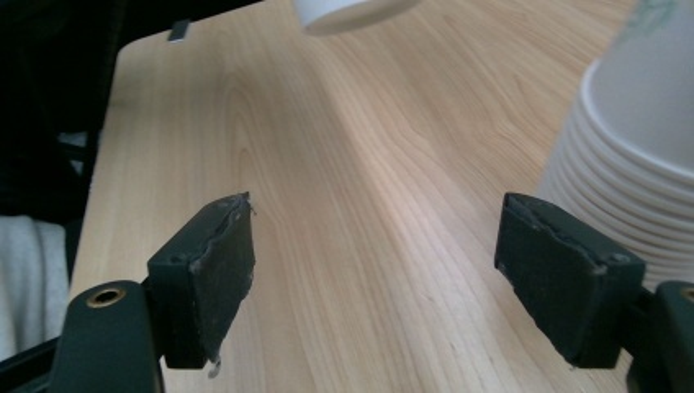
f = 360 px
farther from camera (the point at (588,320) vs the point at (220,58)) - the point at (220,58)
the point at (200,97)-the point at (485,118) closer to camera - the point at (485,118)
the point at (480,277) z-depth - 19 cm
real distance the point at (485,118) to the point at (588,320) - 22 cm
